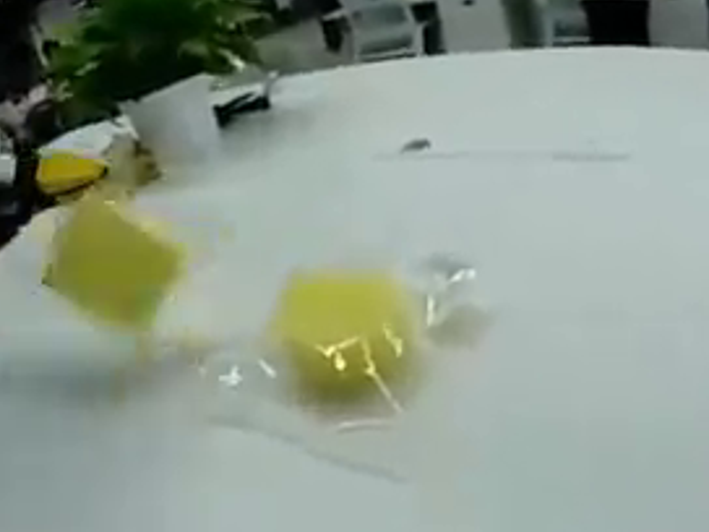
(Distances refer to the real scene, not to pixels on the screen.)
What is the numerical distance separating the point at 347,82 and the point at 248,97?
0.212 meters

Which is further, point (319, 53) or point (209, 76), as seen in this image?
point (319, 53)

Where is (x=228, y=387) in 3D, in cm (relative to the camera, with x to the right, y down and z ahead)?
(-8.1, 7.7, 34.2)

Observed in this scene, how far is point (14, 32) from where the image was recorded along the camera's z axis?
4456mm

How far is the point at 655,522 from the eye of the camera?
190mm

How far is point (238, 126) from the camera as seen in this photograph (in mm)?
995

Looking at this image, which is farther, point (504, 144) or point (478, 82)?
point (478, 82)

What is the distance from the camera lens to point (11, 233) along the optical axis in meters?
0.360

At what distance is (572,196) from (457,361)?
222 millimetres

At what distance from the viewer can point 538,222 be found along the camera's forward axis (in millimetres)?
425

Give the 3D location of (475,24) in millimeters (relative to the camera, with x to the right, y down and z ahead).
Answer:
(684, -1382, 2881)

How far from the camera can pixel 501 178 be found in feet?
1.688

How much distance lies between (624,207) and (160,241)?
0.357 metres

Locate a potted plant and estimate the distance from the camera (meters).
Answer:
[157, 53], 0.767 meters

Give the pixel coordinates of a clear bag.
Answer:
(115, 259)

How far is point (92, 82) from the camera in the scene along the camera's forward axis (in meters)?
0.785

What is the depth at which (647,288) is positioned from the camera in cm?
32.4

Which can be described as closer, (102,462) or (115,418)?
(102,462)

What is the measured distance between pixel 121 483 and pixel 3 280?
20.41 inches
